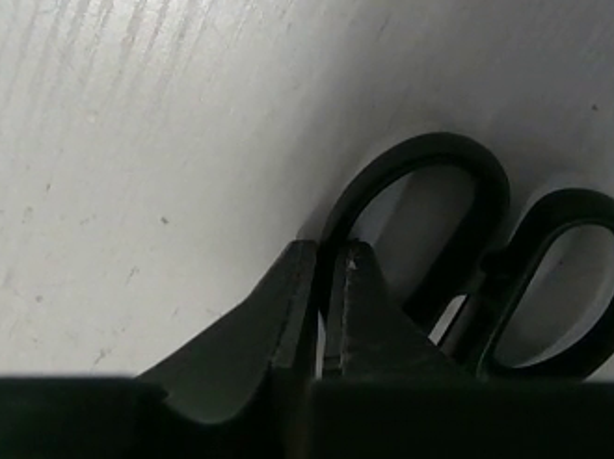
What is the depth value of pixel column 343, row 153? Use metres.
0.140 m from the camera.

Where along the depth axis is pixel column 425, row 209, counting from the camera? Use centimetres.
It's about 14.4 cm away.

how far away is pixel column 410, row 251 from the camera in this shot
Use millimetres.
Maybe 149 mm.

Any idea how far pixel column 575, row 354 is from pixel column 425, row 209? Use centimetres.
About 4.7 cm.

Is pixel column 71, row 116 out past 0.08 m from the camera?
yes

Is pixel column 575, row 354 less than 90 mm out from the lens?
no

